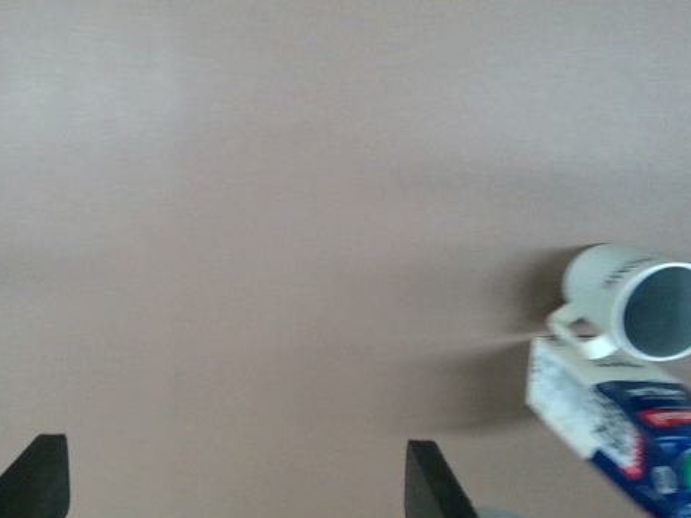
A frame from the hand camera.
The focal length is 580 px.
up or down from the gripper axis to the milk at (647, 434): Down.
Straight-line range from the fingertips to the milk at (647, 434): 36 centimeters.
